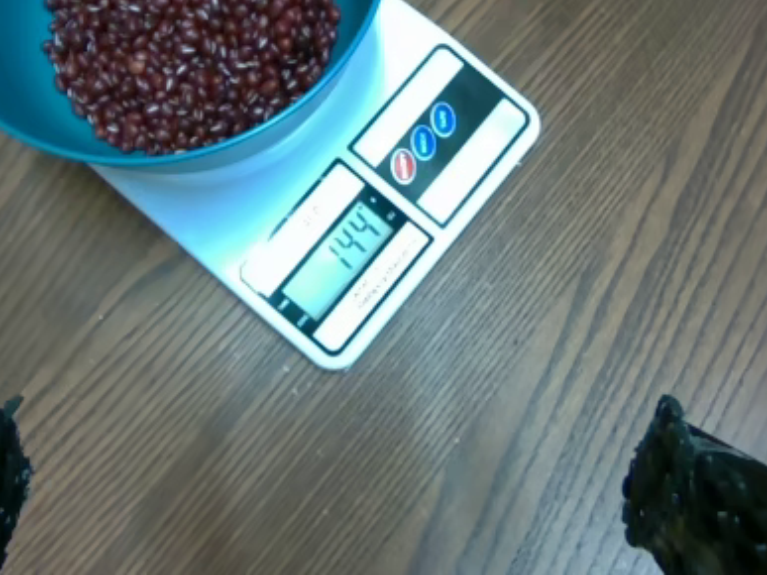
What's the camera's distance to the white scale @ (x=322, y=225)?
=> approx. 11.0 in
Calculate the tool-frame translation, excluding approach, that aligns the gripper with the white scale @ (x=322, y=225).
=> 0.3 in left / 2.1 in down
